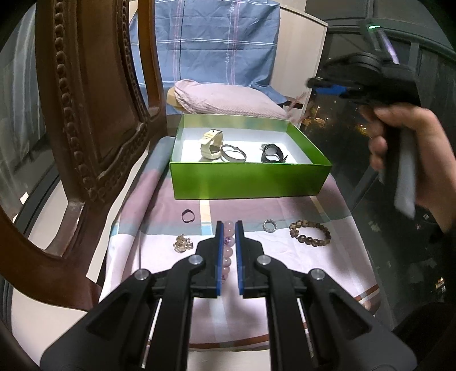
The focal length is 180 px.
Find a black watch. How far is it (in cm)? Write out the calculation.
Location: (272, 154)
Endpoints: (262, 153), (283, 153)
Size in the image = 283 - 262 = 21 px
Real size ≈ 4.9 cm
Distance from the camera = focal length · real size / size in the image = 180 · 4.9 / 21 = 42.0 cm
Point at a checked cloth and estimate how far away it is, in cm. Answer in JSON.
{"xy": [160, 200], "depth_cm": 26.7}
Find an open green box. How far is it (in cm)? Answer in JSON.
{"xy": [251, 183], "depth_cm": 27.1}
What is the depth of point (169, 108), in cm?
52.5
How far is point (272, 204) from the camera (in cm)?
29.1
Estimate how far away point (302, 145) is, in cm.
36.9
